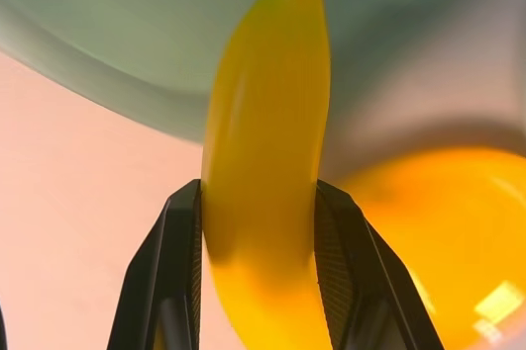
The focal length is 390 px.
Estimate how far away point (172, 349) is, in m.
0.082
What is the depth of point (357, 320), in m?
0.084
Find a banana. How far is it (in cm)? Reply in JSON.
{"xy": [264, 158], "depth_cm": 10.6}
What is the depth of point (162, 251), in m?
0.091
